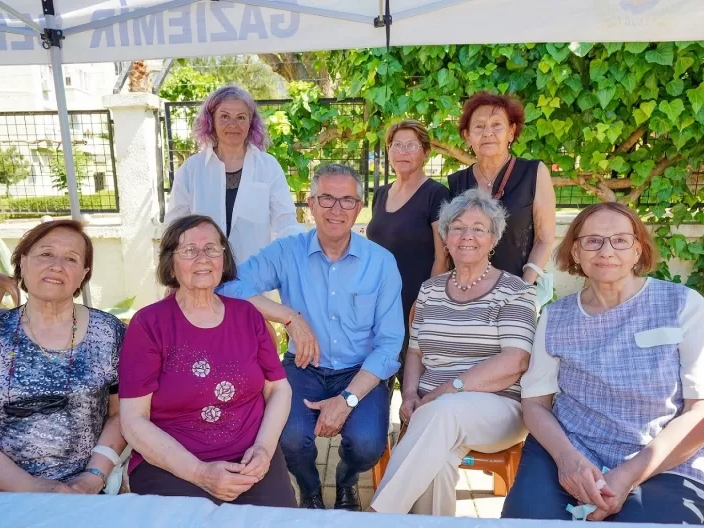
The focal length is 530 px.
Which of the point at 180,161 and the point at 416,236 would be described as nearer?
the point at 416,236

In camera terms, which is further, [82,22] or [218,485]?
[82,22]

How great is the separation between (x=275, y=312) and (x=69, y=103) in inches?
928

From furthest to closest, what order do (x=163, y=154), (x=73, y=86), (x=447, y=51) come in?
(x=73, y=86) → (x=163, y=154) → (x=447, y=51)

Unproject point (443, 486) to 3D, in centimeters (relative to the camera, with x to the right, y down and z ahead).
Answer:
(34, 84, 199)

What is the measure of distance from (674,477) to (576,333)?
1.77 ft

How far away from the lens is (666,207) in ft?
16.1

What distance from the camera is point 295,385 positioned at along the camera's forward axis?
2.42 m

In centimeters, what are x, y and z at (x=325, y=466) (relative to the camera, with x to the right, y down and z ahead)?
(-15, 115, 301)

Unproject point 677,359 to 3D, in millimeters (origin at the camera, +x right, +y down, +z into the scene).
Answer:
(1109, 326, 1817)

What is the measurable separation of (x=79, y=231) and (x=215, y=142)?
1208 millimetres

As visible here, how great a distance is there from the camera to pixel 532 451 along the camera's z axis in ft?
6.40

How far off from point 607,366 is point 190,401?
146 centimetres

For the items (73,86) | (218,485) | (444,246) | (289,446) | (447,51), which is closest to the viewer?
(218,485)

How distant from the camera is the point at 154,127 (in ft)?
18.4

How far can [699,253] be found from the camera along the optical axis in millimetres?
4847

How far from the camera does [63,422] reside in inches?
69.2

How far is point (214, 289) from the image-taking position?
7.24ft

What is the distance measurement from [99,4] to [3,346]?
1.74 metres

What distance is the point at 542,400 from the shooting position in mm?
2027

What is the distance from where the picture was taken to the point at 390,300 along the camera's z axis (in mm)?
2444

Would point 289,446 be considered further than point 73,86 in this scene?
No

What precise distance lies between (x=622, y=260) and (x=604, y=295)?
0.51ft
